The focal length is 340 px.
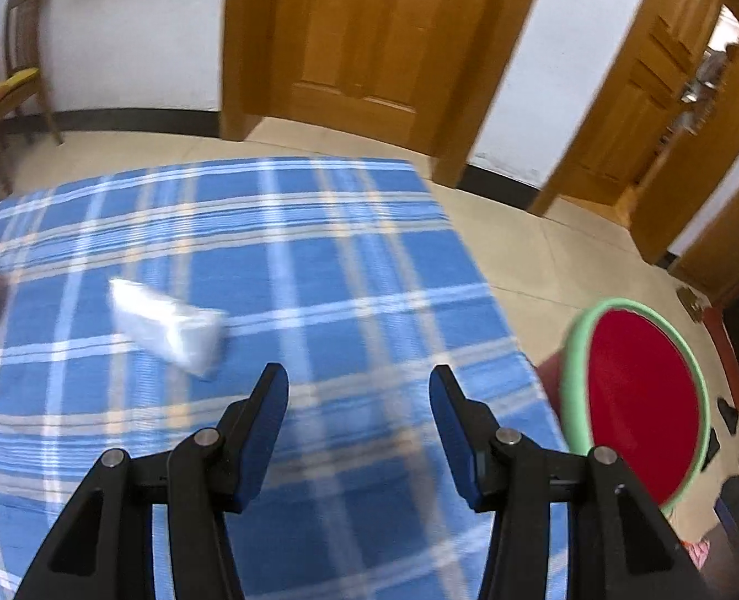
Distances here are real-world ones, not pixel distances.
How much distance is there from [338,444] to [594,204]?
2.04 meters

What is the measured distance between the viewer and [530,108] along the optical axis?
0.96 meters

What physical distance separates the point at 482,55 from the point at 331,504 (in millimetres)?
1220

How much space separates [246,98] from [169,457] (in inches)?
53.98

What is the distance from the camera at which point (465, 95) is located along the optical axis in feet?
3.35

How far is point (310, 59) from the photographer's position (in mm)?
1093

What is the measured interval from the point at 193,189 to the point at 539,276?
45.01 inches

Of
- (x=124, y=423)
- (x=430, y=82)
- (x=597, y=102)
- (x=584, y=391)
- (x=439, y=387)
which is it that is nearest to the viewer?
(x=439, y=387)

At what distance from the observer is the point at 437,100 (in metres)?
1.18

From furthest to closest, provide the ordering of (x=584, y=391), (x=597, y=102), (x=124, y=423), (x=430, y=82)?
(x=430, y=82) → (x=597, y=102) → (x=584, y=391) → (x=124, y=423)

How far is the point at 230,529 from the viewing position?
120 millimetres

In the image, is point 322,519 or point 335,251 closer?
point 322,519

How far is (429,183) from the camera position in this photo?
4.149ft

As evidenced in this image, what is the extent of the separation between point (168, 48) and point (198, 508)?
4.685 feet

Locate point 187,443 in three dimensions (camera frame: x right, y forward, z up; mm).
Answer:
(-45, 70, -36)

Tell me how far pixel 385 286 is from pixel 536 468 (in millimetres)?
167

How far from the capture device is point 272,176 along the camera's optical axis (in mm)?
260

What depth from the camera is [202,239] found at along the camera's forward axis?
0.21m

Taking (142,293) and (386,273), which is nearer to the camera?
(142,293)

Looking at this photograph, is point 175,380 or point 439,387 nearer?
point 439,387

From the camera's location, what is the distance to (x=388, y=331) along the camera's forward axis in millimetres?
202

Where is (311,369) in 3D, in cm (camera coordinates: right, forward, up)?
(-3.1, 17.8, -3.7)

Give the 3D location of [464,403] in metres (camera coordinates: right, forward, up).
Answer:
(0.028, 0.096, -0.031)
